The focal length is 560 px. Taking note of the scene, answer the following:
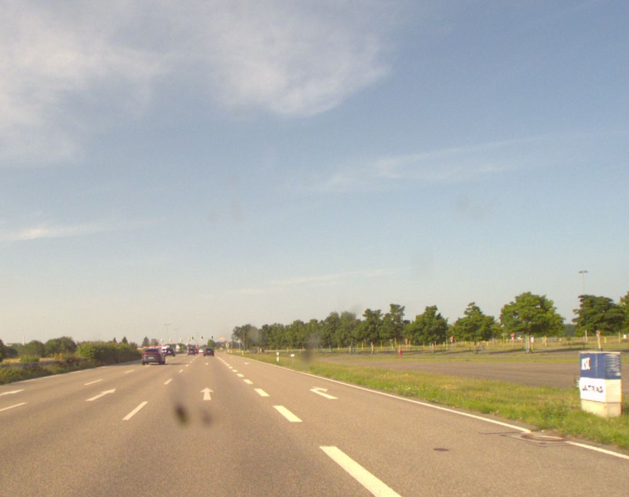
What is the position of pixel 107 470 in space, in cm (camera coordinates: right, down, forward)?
(-260, 272, 640)

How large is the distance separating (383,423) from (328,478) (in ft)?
16.1

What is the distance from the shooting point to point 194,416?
11.9 meters

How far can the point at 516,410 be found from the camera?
40.9 ft

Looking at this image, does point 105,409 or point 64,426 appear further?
point 105,409

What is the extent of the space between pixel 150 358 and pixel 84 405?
115ft

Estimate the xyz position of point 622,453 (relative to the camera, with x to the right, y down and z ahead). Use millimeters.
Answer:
(4059, 2807, 8329)

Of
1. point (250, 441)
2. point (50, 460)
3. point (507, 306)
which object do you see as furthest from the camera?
point (507, 306)

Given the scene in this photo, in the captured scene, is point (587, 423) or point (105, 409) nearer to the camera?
point (587, 423)

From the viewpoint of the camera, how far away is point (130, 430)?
9.59 meters

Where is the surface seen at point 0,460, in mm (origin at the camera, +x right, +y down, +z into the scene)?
(-4271, 2805, 6657)

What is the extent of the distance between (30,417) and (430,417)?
8.70m

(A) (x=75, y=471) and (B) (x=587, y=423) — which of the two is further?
(B) (x=587, y=423)

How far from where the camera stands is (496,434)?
1002cm

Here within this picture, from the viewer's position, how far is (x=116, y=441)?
27.8 feet

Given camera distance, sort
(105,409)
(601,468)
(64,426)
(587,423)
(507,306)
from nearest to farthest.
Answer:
(601,468), (64,426), (587,423), (105,409), (507,306)

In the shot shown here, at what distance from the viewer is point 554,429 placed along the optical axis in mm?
10343

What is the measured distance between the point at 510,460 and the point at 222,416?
248 inches

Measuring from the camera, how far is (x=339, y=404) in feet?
47.8

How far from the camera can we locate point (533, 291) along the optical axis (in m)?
71.5

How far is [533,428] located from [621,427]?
1.51 metres

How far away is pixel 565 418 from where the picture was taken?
10959 mm

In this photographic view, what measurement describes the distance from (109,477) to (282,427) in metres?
4.88
